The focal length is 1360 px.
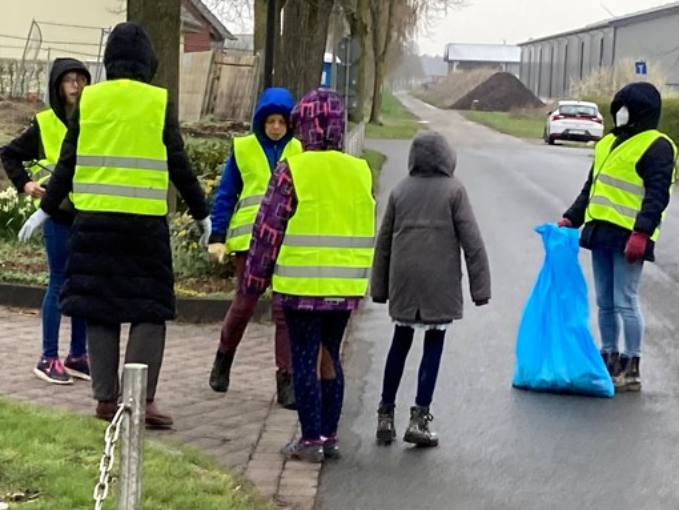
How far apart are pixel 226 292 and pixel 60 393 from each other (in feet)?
11.0

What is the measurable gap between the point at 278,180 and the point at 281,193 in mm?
70

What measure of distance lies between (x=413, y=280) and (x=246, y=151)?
4.76 ft

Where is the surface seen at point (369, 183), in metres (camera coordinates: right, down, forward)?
(0.14, -0.34, 6.42)

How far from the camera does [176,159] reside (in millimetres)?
6583

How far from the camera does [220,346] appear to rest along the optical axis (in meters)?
7.81

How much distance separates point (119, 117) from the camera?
21.0ft

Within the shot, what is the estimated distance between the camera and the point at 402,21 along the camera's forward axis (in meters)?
59.8

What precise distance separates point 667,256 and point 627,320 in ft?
24.8

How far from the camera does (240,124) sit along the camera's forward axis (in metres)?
33.8

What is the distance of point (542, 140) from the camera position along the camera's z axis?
169 ft

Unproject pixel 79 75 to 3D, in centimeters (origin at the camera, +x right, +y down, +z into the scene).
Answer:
(-144, -100, 755)

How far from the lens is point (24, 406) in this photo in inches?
270

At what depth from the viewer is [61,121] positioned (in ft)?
25.3

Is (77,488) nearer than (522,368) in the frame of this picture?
Yes

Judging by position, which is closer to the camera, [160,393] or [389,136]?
[160,393]

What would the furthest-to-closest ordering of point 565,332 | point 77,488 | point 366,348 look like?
point 366,348 > point 565,332 > point 77,488

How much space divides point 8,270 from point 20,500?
6082 mm

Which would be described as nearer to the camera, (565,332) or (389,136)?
(565,332)

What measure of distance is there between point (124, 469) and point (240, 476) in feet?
7.54

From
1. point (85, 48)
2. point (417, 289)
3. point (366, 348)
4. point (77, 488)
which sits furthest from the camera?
point (85, 48)

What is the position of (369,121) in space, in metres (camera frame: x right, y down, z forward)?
(1.30, -5.78, 59.16)

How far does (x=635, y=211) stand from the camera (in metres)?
8.16
